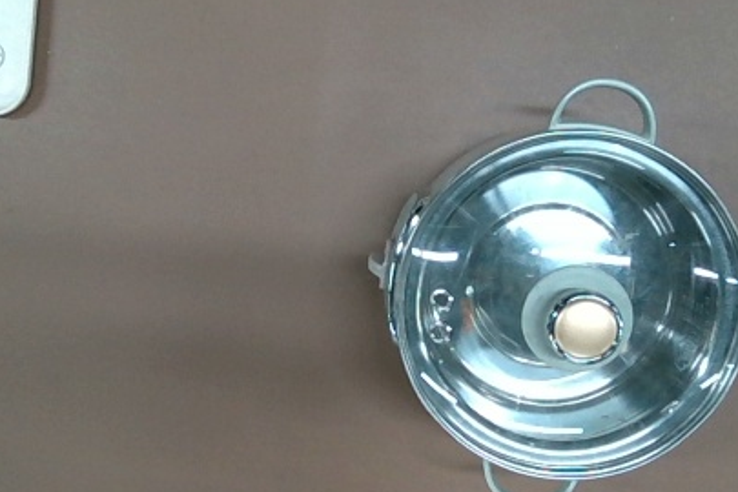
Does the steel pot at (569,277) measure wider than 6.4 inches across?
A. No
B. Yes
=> B
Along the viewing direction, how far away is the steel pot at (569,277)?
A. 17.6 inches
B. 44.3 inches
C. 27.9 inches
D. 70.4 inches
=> A
